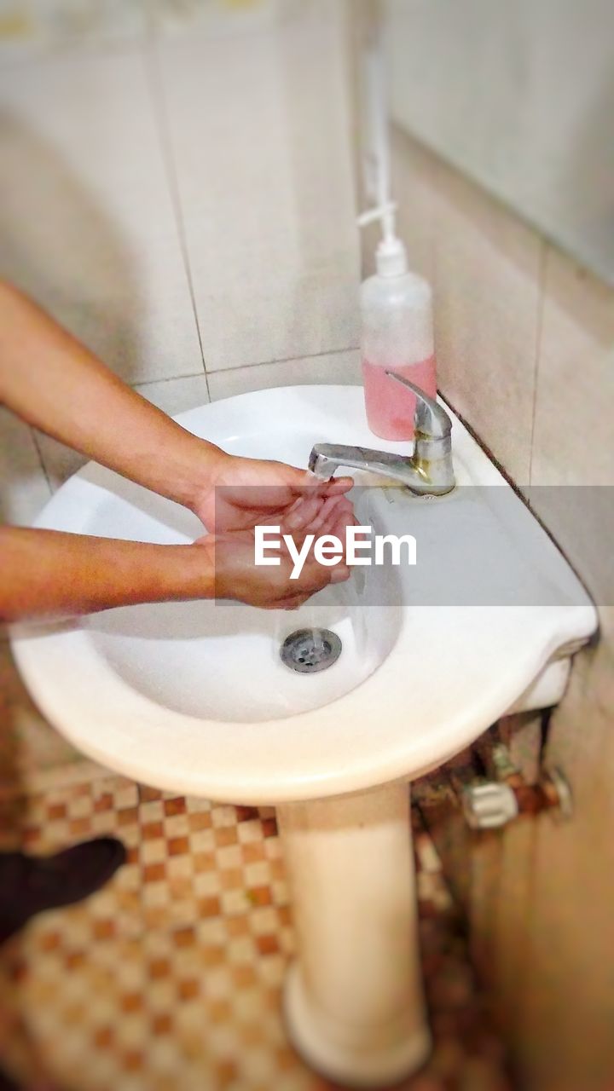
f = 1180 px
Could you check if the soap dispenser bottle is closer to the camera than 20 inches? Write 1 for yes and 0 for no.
0
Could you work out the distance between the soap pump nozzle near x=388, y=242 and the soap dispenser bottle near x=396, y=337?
The direct distance between the soap pump nozzle near x=388, y=242 and the soap dispenser bottle near x=396, y=337 works out to 4.2 inches.
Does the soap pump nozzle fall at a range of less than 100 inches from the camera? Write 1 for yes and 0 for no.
1
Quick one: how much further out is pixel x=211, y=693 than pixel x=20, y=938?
The distance from the camera to pixel x=211, y=693 minus the distance to pixel x=20, y=938 comes out to 14.3 inches.
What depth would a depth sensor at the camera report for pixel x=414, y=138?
The estimated depth of pixel x=414, y=138 from the camera is 39.5 inches.
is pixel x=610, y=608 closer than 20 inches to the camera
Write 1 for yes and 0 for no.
0
